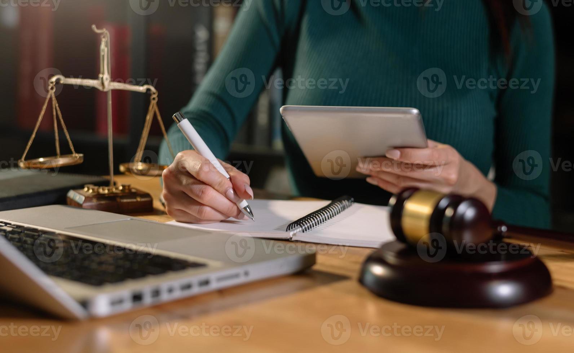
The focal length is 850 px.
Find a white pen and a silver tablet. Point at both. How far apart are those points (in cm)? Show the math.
White pen: pixel (206, 154), depth ≈ 99.6 cm
Silver tablet: pixel (350, 135), depth ≈ 100.9 cm
Gap in the image plane ≈ 17.2 cm
Depth gap = 100.9 − 99.6 = 1.3 cm
Total distance = √(gap in the image plane² + depth gap²) = √(17.2² + 1.3²) = 17.2 cm
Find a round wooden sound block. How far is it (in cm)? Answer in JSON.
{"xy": [455, 277], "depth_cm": 71.4}
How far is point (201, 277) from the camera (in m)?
0.703
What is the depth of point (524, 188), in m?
1.305
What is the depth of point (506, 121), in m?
1.357
